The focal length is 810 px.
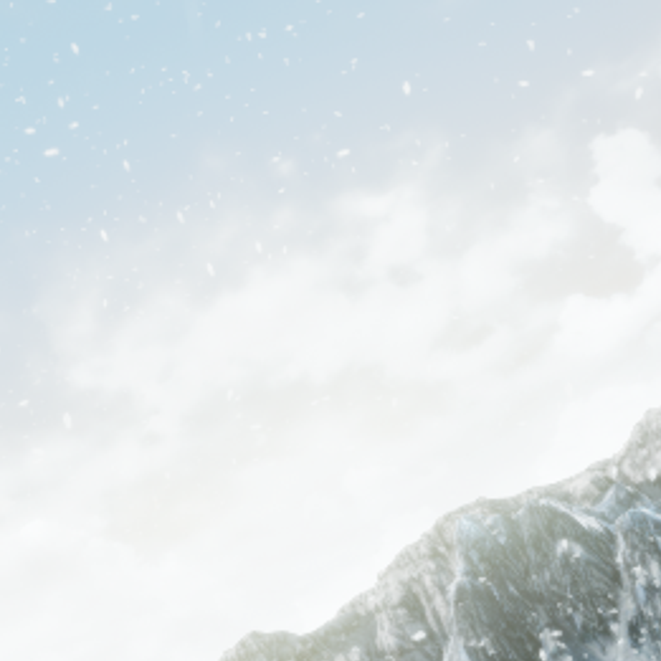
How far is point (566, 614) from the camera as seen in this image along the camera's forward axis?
13.9 metres

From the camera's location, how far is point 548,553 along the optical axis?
15355mm

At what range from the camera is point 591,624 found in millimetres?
13439

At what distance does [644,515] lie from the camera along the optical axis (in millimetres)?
14491

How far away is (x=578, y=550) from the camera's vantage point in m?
15.0

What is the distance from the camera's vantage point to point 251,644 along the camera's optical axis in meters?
17.8

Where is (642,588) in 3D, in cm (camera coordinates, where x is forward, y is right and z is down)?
(1323, 506, 435)

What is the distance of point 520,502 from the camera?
20428 millimetres

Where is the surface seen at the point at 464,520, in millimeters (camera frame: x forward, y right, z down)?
(16686, 2736, 4082)

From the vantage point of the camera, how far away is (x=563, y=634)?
44.1ft

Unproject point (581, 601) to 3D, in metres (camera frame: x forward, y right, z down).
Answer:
(13.96, 4.34, 4.84)

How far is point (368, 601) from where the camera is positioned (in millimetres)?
19503
